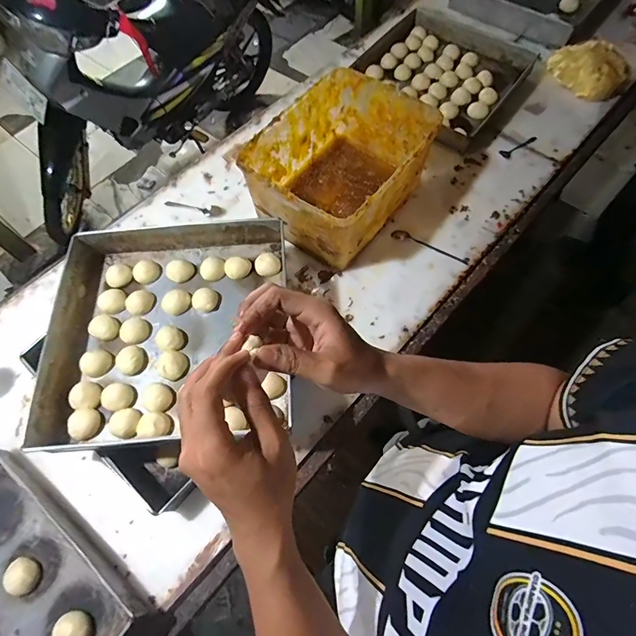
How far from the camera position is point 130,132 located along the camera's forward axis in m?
2.042

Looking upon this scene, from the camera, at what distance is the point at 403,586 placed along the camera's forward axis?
32.4 centimetres

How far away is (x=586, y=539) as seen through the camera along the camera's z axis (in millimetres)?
214

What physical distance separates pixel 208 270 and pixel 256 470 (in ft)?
1.874

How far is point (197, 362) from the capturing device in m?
0.717

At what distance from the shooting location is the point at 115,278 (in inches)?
30.72

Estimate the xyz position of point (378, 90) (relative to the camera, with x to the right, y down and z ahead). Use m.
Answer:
(0.135, -0.512, 0.872)

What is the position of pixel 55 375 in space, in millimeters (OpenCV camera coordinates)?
(-449, 99, 663)

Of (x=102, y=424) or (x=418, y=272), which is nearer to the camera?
(x=102, y=424)

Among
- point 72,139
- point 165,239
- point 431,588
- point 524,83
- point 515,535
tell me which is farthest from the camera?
point 72,139

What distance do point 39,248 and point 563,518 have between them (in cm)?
247.1

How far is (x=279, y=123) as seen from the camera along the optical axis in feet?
2.722

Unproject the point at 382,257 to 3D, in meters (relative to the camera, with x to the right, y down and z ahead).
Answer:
(0.147, -0.137, 0.887)

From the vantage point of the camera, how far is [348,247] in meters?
0.793

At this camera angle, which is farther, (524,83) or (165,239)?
(524,83)

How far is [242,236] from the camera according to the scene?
80.6cm

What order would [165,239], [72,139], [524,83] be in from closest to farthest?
[165,239] < [524,83] < [72,139]

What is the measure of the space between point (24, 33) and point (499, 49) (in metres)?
1.702

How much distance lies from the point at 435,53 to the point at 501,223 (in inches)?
26.38

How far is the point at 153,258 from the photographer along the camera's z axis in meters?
0.820

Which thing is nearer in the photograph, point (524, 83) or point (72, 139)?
point (524, 83)

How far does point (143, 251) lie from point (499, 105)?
3.251ft

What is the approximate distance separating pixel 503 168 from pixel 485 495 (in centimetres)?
92.0
